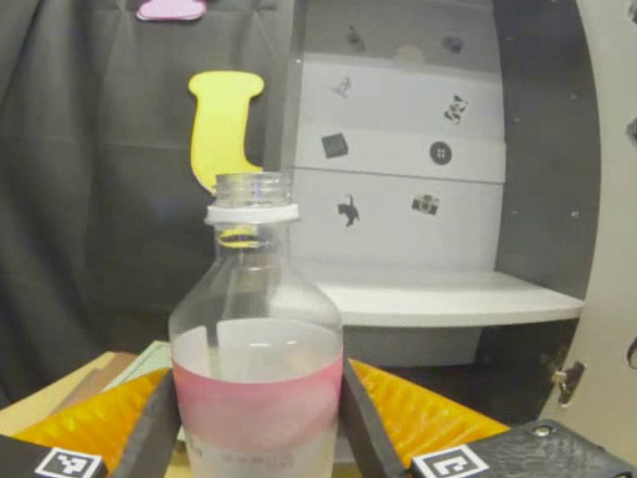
Point (55, 63) — depth, in centimeters? Answer in a sentence.
=> Its depth is about 77.5 cm.
Point (36, 57) — depth, in centimeters? Answer in a sentence.
=> Its depth is about 76.6 cm.
Point (312, 207) — depth, in centimeters? Answer in a sentence.
=> Its depth is about 64.6 cm.
